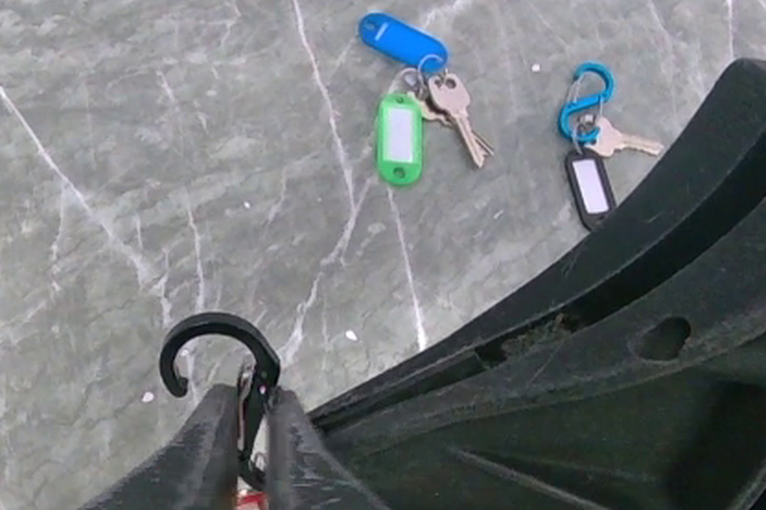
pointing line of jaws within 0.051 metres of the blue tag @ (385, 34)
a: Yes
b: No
b
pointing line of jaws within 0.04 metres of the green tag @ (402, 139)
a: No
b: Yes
a
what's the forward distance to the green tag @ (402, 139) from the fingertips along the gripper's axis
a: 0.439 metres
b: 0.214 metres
b
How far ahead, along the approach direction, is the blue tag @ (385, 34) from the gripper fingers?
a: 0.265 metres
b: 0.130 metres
a
